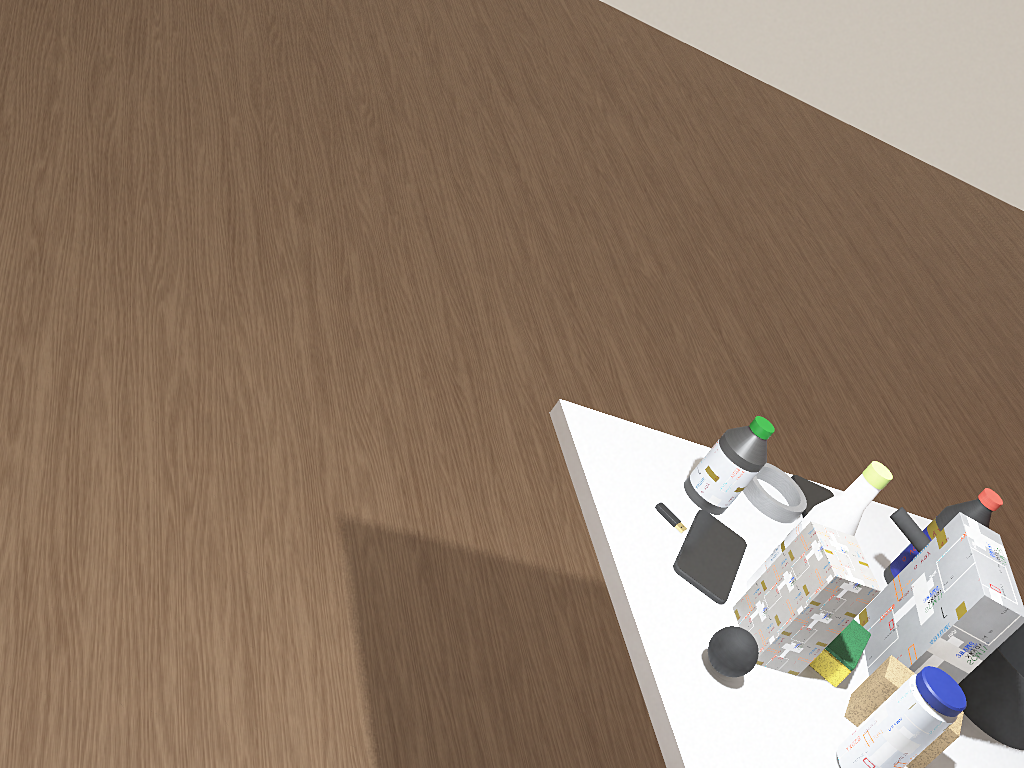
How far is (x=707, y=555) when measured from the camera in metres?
1.700

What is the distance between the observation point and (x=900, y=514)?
5.934 feet

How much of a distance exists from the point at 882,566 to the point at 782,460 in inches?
65.24

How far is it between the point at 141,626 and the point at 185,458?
40.5 centimetres

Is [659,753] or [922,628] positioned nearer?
[922,628]

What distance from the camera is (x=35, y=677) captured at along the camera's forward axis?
74.09 inches

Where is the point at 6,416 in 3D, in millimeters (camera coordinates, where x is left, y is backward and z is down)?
(826, -2227, 53)

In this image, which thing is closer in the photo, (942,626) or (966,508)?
(942,626)

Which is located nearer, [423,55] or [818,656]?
[818,656]

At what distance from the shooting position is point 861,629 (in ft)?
5.576

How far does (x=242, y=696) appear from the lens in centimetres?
204.7

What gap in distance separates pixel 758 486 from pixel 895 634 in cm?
28.3

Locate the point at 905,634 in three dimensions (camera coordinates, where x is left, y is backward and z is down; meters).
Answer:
(-0.483, -1.673, 0.307)

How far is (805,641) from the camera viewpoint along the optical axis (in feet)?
5.176

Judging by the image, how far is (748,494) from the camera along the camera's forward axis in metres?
1.881

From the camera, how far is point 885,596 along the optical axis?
5.778 ft

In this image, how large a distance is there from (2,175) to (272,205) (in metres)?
0.655
